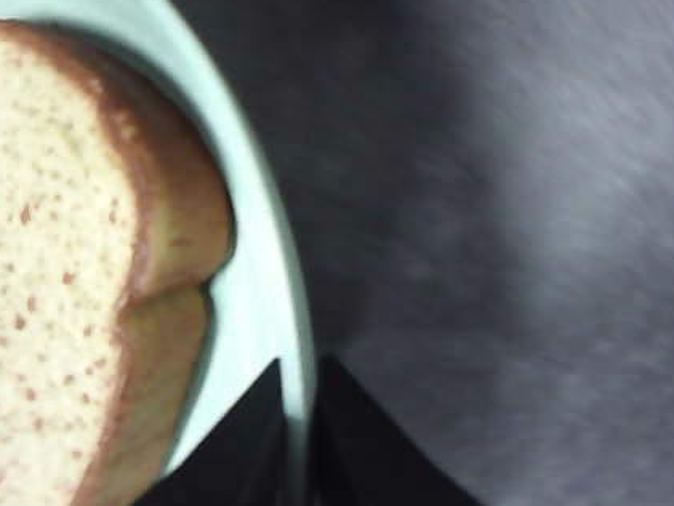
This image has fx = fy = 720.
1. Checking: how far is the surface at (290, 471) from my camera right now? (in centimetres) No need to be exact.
It's 10 centimetres away.
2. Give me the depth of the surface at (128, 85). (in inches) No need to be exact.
5 inches from the camera.
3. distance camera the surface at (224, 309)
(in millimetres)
Somewhere near 135 millimetres.
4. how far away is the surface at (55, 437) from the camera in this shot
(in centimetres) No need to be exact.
Its depth is about 14 centimetres.
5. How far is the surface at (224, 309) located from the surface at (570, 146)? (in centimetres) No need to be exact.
Around 8 centimetres, point to point.
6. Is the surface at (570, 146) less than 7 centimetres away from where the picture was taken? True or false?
False.
